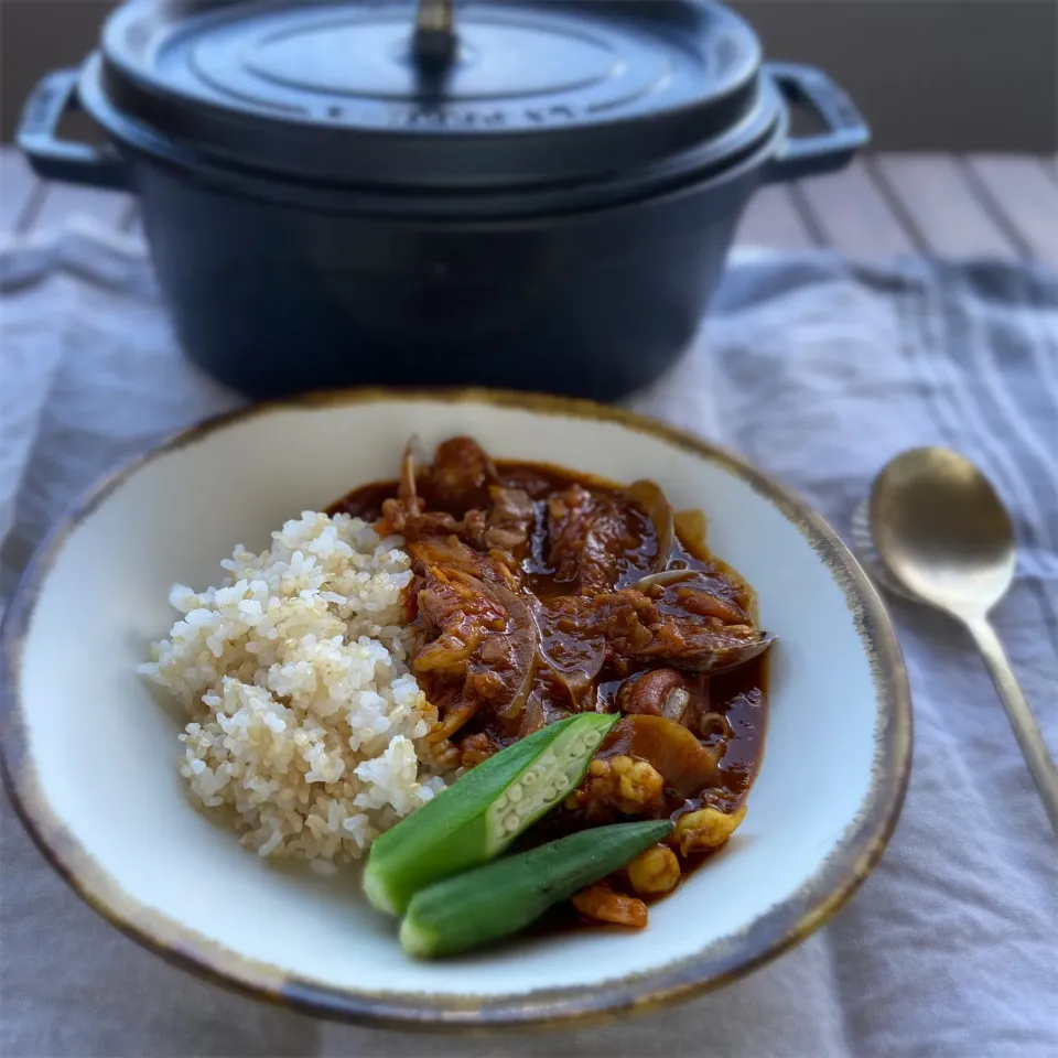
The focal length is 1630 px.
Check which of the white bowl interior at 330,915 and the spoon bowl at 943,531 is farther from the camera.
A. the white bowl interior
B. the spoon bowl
B.
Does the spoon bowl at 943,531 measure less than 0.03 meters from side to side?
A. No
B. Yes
A.
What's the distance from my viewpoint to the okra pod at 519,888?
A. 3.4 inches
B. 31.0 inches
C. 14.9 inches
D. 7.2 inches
C.
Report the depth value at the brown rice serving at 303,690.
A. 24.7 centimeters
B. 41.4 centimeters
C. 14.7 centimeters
B.
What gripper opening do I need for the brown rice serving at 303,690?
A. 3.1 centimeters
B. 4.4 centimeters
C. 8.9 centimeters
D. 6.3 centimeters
C.
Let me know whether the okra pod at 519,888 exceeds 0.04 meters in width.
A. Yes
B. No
B.
